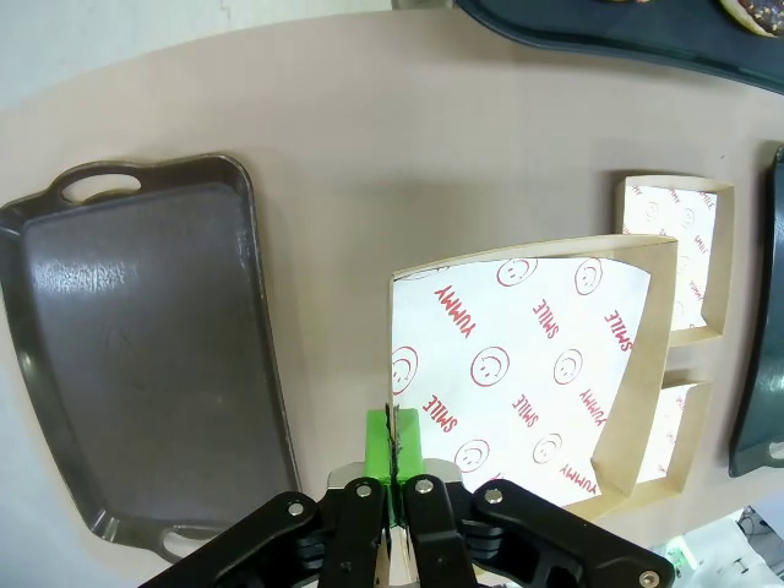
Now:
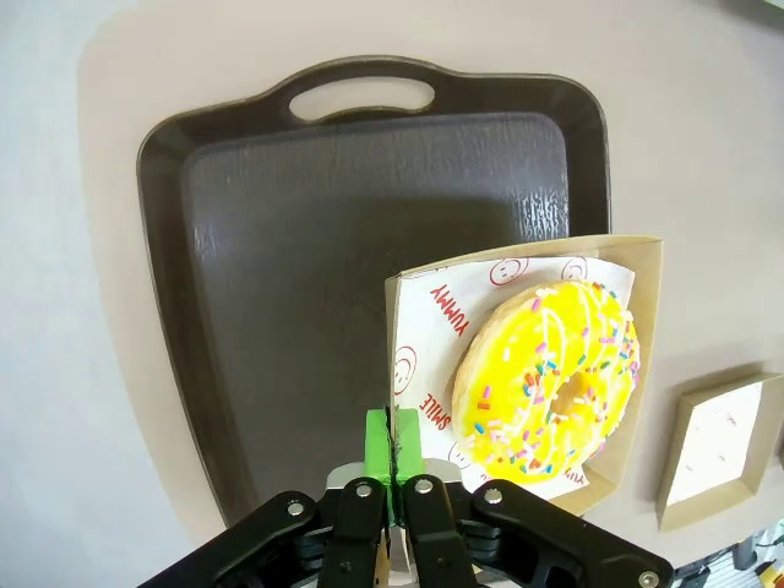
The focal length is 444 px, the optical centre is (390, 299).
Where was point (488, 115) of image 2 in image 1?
[181, 189]
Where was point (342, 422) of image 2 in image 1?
[121, 413]
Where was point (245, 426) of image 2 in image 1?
[69, 412]
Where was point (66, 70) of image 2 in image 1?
out of view
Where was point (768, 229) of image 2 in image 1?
hidden
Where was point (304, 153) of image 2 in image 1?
[77, 225]
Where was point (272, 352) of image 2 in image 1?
[75, 360]
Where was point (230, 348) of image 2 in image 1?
[54, 356]
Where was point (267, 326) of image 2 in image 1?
[70, 342]
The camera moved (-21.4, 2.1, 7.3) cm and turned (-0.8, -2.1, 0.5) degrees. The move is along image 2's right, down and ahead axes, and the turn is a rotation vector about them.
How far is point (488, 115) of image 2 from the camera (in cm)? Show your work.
Same point in image 1: (181, 189)
Lens distortion: too large to triangulate
Depth by eye ≈ 25.0 cm
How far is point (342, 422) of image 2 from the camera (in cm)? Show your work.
Same point in image 1: (121, 413)
Lens distortion: too large to triangulate
Depth by eye ≈ 30.7 cm
